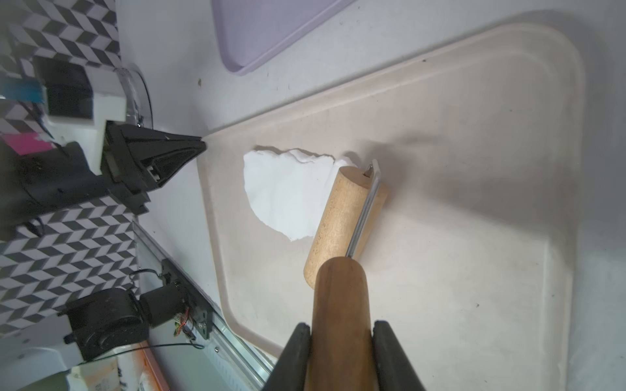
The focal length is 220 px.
Measured from the camera, the spot at column 299, row 299 is 24.9 centimeters away.
In this image, the depth of the spot at column 482, row 379 is roughly 15.4 centimeters.
In terms of distance to the camera, between the spot at column 558, row 154 and the spot at column 420, row 249 the larger belongs to the spot at column 420, row 249.
Out of the spot at column 435, row 132 and the spot at column 304, row 216, closest to the camera is the spot at column 435, row 132.
From the viewpoint of this photo, the spot at column 434, row 281 is 16.2 centimeters away.
